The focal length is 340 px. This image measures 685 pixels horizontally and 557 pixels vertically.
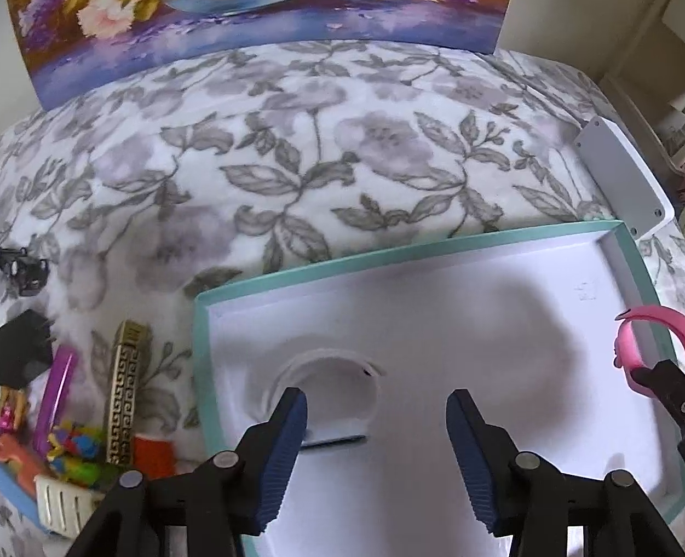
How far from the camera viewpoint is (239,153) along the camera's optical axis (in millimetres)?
227

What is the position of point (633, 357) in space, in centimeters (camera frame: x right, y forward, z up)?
(16.2, 13.1, -4.1)

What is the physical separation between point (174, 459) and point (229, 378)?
0.06 meters

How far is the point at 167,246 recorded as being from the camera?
0.644 ft

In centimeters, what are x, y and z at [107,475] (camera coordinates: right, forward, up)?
(-12.7, 12.1, -9.7)

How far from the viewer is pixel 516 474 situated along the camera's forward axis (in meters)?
0.06

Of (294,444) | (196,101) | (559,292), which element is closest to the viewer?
(294,444)

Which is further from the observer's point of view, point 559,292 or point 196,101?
point 196,101

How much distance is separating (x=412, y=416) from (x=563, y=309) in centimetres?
12.4

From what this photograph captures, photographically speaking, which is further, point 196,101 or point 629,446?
point 196,101

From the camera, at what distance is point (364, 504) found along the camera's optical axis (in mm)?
142

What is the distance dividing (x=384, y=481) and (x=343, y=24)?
0.40 meters

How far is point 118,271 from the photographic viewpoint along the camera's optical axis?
190 mm

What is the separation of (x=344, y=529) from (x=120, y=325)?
0.540 ft

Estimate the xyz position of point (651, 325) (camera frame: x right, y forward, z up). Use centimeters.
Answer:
(22.3, 16.6, -2.9)

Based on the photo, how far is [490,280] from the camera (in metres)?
0.19

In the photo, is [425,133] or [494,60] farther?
[494,60]

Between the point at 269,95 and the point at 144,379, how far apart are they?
0.774ft

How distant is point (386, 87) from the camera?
0.26m

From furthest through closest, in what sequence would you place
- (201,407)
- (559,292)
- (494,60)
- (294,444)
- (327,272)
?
(494,60)
(559,292)
(327,272)
(201,407)
(294,444)

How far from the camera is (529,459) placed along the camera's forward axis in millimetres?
64

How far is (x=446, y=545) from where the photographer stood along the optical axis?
0.13m

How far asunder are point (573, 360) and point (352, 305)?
0.14 meters
